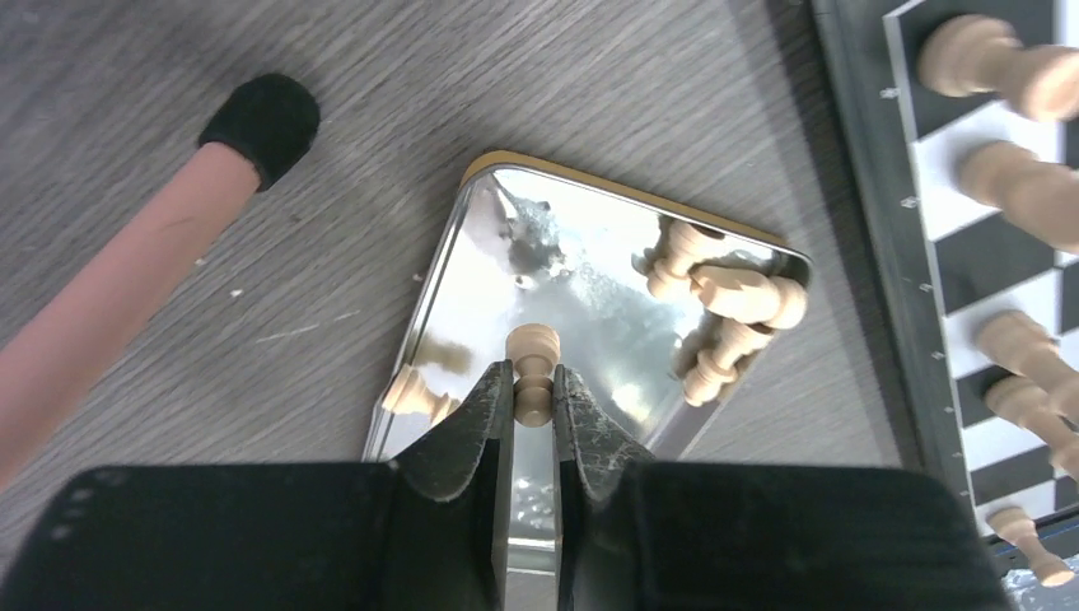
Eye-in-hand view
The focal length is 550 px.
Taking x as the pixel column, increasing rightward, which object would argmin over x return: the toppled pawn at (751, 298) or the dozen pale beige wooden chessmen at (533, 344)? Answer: the dozen pale beige wooden chessmen
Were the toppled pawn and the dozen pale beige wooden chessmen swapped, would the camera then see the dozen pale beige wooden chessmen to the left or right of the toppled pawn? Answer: right
